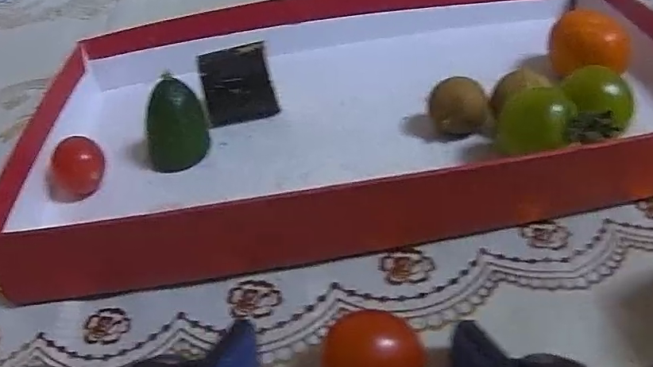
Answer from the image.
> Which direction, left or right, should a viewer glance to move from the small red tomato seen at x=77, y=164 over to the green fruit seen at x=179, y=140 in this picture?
Right
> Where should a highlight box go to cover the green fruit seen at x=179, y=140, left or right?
Left
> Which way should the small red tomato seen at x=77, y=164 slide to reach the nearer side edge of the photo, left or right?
Left
